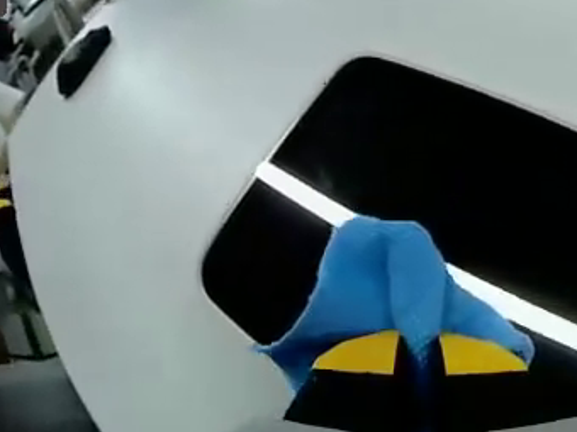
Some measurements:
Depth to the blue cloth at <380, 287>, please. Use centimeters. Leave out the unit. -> 11.8
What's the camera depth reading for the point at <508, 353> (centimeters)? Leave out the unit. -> 8.1
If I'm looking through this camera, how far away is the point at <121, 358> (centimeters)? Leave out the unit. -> 19.7
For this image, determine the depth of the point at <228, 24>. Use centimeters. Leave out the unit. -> 27.1
